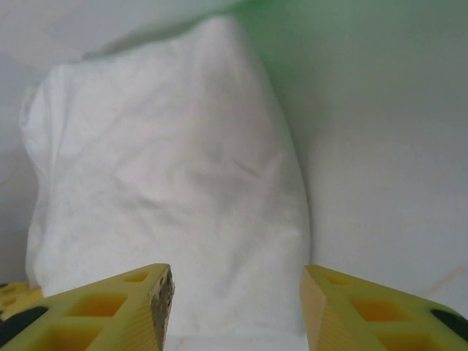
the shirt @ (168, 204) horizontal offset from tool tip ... 4 cm to the left
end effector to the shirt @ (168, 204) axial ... 7 cm
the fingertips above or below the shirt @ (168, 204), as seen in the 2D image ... below
